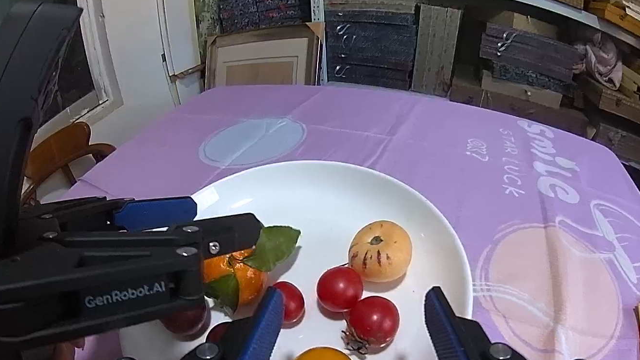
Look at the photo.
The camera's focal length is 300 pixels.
For the matt purple cloth at 503,177 to reach the cherry tomato at 340,286, which depth direction relative to the camera is needed: farther or closer?
closer
Does the matt purple cloth at 503,177 appear to the left or to the right of the cherry tomato at 340,286 in the frame?
right
Going by the image alone, is the plate at 329,201 on the right or the left of the matt purple cloth at 503,177?
left
